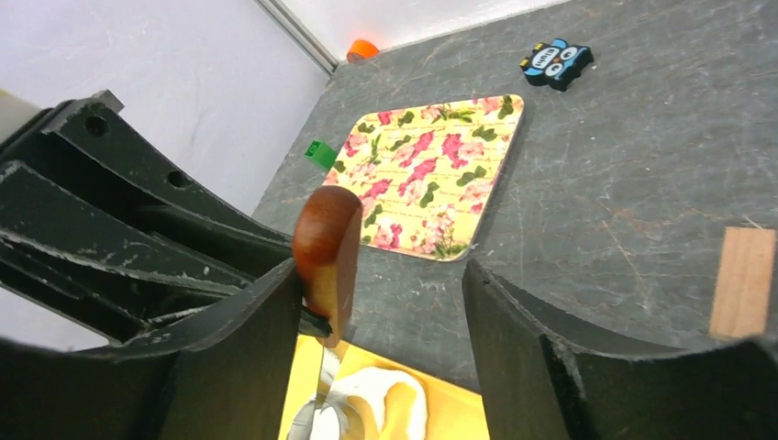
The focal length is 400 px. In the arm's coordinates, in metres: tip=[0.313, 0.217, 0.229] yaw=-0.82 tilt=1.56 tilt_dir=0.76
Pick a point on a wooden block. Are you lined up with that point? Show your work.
Wooden block: pixel (741, 298)
Where the gripper would land if lowered vertically: (563, 394)
Gap right in the image ≈ 0.123 m
Gap up in the image ≈ 0.035 m
Image right, in the arm's axes = (cos(yaw), sin(yaw)) = (cos(-0.82), sin(-0.82)) = (0.682, -0.731)
Image up, in the arm's axes = (-sin(yaw), cos(yaw)) = (0.731, 0.682)
Move = gap right × image right + gap up × image up = 0.123 × (0.682, -0.731) + 0.035 × (0.731, 0.682) = (0.109, -0.066) m
Target = tip + move = (0.313, 0.217) + (0.109, -0.066) = (0.422, 0.151) m
Length of the move = √(0.109² + (-0.066)²) = 0.127 m
Lined up (within 0.02 m)? 0.127 ≥ 0.02, so no
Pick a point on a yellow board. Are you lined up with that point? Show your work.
Yellow board: pixel (422, 153)
Where the gripper would land if lowered vertically: (563, 394)
Gap right in the image ≈ -0.096 m
Gap up in the image ≈ 0.312 m
Image right, in the arm's axes = (cos(yaw), sin(yaw)) = (cos(-0.82), sin(-0.82)) = (0.682, -0.731)
Image up, in the arm's axes = (-sin(yaw), cos(yaw)) = (0.731, 0.682)
Move = gap right × image right + gap up × image up = -0.096 × (0.682, -0.731) + 0.312 × (0.731, 0.682) = (0.163, 0.283) m
Target = tip + move = (0.313, 0.217) + (0.163, 0.283) = (0.476, 0.500) m
Length of the move = √(0.163² + 0.283²) = 0.327 m
Lined up (within 0.02 m)? 0.327 ≥ 0.02, so no
